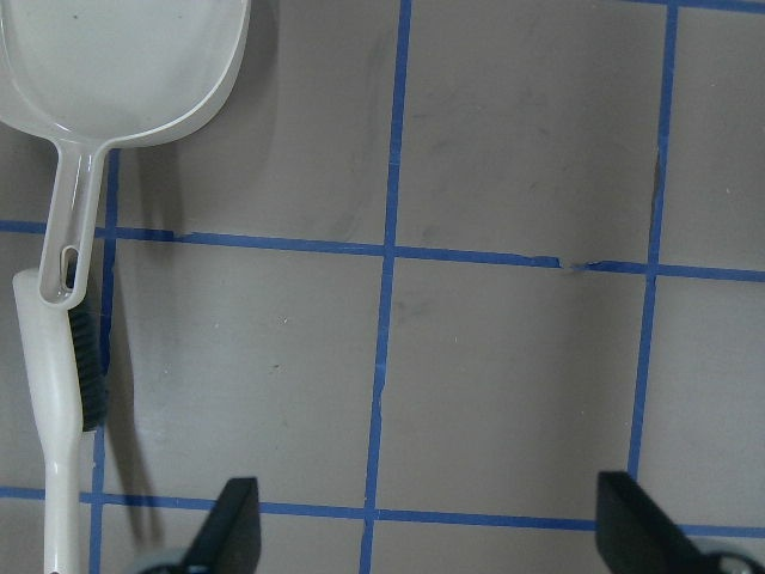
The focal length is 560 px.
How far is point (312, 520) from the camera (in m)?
0.503
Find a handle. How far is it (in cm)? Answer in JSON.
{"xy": [67, 245], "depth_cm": 40.8}
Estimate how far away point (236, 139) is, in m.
0.484
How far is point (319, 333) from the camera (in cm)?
49.5
